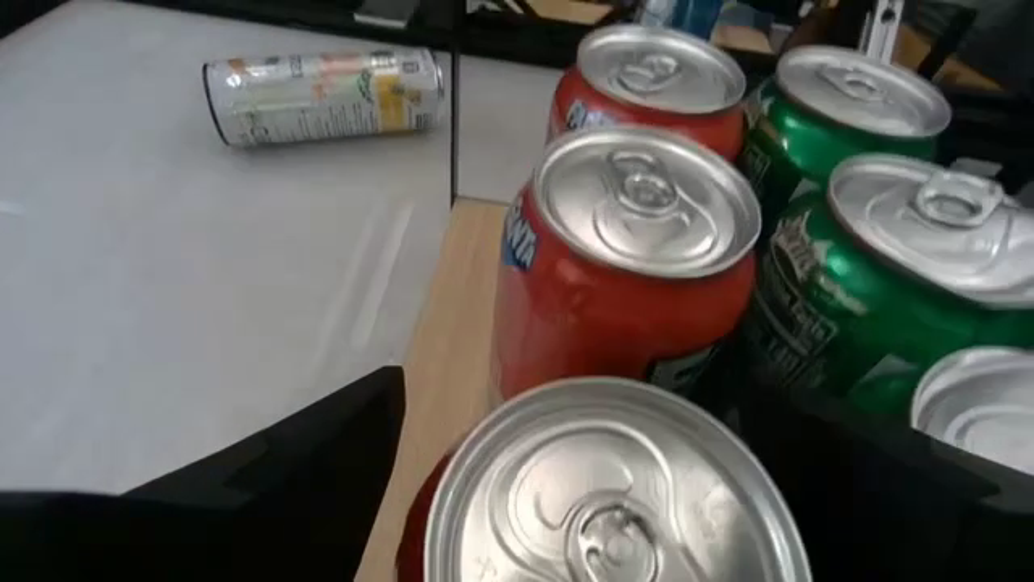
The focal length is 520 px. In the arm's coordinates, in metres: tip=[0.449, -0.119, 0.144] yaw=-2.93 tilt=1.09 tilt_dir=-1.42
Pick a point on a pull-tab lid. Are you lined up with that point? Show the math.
Pull-tab lid: pixel (643, 201)
Going straight down, the gripper lands at: (502, 580)
Gap right in the picture ≈ 0.016 m
Gap up in the picture ≈ 0.042 m
Picture right, in the arm's axes = (cos(yaw), sin(yaw)) = (cos(-2.93), sin(-2.93)) = (-0.978, -0.210)
Picture up, in the arm's axes = (-sin(yaw), cos(yaw)) = (0.210, -0.978)
Move = gap right · picture right + gap up · picture up = 0.016 · (-0.978, -0.210) + 0.042 · (0.210, -0.978) = (-0.007, -0.044) m
New position = tip + move = (0.449, -0.119) + (-0.007, -0.044) = (0.442, -0.163) m
Distance to move = √((-0.007)² + (-0.044)²) = 0.045 m
Lined up (within 0.02 m)? 0.045 ≥ 0.02, so no
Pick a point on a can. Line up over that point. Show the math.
Can: pixel (299, 97)
Going straight down, the gripper lands at: (502, 580)
Gap right in the picture ≈ -0.154 m
Gap up in the picture ≈ 0.280 m
Picture right, in the arm's axes = (cos(yaw), sin(yaw)) = (cos(-2.93), sin(-2.93)) = (-0.978, -0.210)
Picture up, in the arm's axes = (-sin(yaw), cos(yaw)) = (0.210, -0.978)
Move = gap right · picture right + gap up · picture up = -0.154 · (-0.978, -0.210) + 0.280 · (0.210, -0.978) = (0.209, -0.242) m
New position = tip + move = (0.449, -0.119) + (0.209, -0.242) = (0.658, -0.361) m
Distance to move = √(0.209² + (-0.242)²) = 0.320 m
Lined up before moving (within 0.02 m)? 0.320 ≥ 0.02, so no
